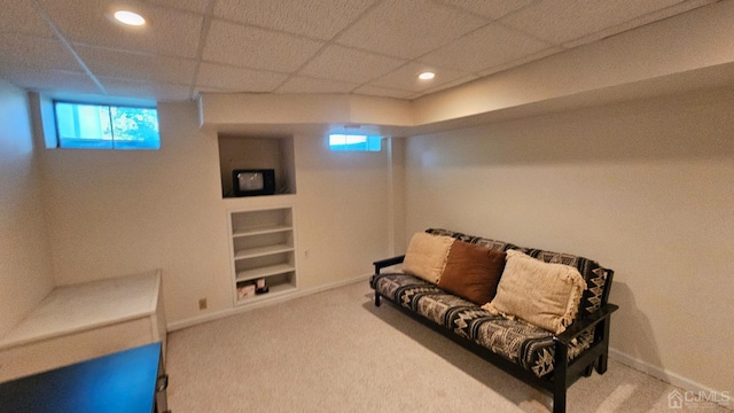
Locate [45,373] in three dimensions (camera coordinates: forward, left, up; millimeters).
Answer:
(1264, 1348, -699)

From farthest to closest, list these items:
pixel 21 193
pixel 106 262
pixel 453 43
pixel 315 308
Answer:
pixel 315 308 > pixel 106 262 > pixel 21 193 > pixel 453 43

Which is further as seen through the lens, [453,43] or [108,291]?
[108,291]

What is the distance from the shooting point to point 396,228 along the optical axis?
4.61 meters

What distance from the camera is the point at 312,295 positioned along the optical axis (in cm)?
392

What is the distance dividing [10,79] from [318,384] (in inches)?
124

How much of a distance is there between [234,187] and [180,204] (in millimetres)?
580

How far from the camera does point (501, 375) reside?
2312mm

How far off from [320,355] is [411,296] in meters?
0.97

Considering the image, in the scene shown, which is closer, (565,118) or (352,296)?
(565,118)

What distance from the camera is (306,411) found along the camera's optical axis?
2025 millimetres

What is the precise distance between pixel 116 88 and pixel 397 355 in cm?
327

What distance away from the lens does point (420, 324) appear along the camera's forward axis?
310 centimetres

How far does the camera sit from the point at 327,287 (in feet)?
13.4

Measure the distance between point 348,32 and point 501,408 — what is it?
2.52 meters

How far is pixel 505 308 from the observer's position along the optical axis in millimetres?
2477

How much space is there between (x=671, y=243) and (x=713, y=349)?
712 mm

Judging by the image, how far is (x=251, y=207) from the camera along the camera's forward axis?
349cm

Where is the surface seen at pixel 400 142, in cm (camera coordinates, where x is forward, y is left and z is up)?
(447, -50, 94)

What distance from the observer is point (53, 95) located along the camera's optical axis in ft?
8.81

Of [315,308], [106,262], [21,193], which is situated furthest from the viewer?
[315,308]

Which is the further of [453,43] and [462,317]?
[462,317]

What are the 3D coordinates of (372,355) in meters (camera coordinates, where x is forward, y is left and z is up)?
(2.62, -0.04, -1.29)
